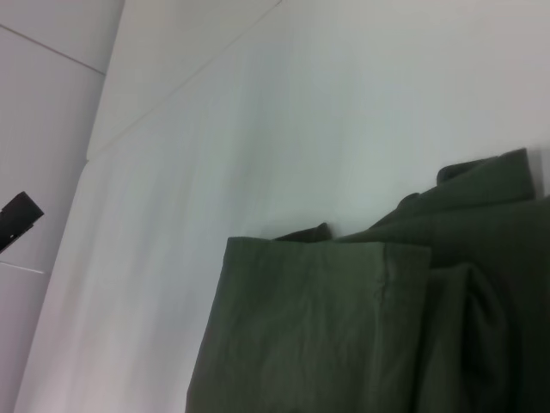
closer one (point (404, 209), point (104, 31)) = Point (404, 209).
depth margin point (46, 43) over point (508, 273) = 79.9 centimeters.
larger camera distance point (126, 145) or point (206, 278) = Point (126, 145).
